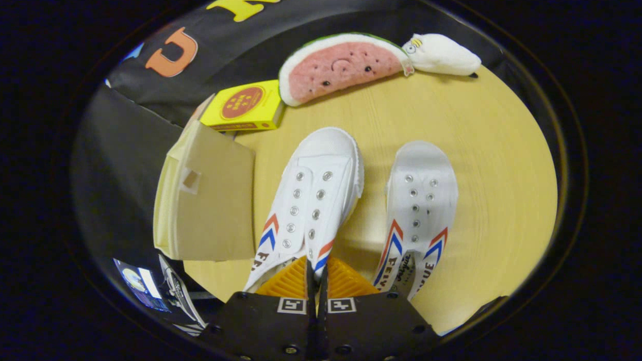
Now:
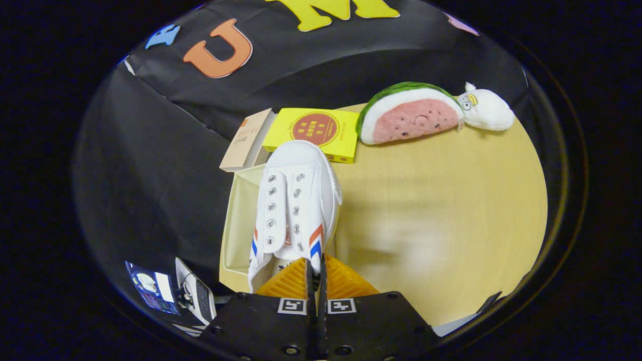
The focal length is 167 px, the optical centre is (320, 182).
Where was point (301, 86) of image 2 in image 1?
[243, 68]
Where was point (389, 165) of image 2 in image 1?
[313, 123]
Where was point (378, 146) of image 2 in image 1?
[304, 105]
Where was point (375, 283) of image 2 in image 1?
hidden
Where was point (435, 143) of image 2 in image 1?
[375, 92]
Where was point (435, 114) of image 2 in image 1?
[360, 55]
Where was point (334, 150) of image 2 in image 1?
[255, 116]
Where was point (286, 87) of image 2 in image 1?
[230, 71]
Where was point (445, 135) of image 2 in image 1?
[390, 83]
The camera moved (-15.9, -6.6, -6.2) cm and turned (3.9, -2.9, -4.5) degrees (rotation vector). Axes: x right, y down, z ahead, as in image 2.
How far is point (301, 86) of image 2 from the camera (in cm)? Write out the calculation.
Match in image 1: (243, 68)
Lens distortion: too large to triangulate
Depth ~ 52.5 cm
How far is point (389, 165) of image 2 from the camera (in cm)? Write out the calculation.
Match in image 1: (313, 123)
Lens distortion: too large to triangulate
Depth ~ 39.0 cm
